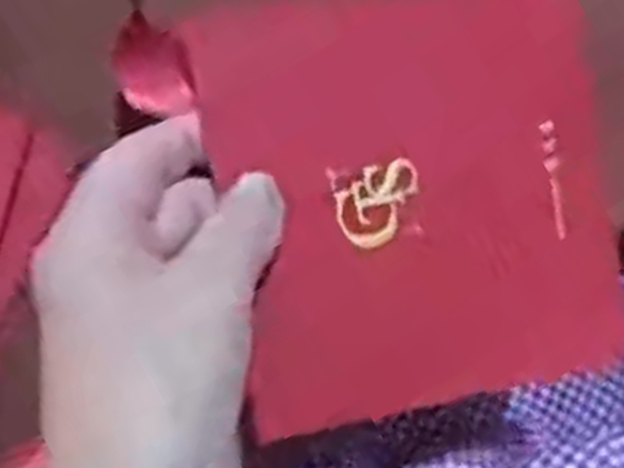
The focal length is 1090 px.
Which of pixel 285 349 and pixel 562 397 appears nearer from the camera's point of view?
pixel 285 349

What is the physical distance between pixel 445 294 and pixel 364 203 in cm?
4.3

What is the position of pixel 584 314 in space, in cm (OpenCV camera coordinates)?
(9.8, 2.9, 38.2)

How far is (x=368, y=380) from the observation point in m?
0.358

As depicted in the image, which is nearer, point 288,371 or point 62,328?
point 62,328

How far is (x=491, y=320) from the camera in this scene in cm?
37.4

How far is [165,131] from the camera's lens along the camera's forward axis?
1.134 feet

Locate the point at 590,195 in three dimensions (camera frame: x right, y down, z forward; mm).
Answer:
(100, -14, 383)

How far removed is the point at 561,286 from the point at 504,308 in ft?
0.077

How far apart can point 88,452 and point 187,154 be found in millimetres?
102

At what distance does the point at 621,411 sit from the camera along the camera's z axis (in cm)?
42.8

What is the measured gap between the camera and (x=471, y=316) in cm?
37.2

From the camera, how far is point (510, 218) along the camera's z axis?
1.239ft

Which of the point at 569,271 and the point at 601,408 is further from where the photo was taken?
the point at 601,408

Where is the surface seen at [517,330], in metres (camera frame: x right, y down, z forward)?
(0.072, 0.034, 0.376)

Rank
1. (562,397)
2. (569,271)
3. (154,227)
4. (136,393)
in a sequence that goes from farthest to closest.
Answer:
(562,397), (569,271), (154,227), (136,393)

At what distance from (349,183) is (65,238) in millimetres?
96

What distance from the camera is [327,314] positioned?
0.354 m

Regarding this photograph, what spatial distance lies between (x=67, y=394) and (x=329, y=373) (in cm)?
9.2

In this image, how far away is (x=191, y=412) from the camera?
297mm

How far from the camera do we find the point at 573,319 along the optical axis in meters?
0.381

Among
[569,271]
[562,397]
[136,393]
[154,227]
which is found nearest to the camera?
[136,393]

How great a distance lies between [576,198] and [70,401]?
19.0 centimetres
